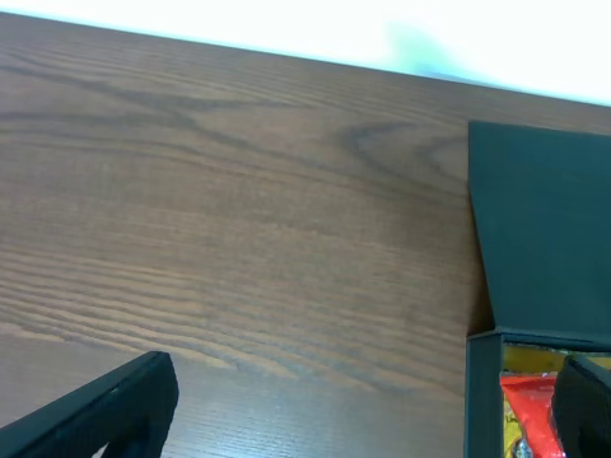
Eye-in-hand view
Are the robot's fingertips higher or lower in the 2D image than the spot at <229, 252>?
lower

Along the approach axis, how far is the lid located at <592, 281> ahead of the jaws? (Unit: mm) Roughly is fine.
240

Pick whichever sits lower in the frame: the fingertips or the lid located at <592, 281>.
the fingertips

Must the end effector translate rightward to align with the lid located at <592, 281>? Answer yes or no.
yes

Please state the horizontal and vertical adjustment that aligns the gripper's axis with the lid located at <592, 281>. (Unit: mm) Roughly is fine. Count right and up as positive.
(206, -132)

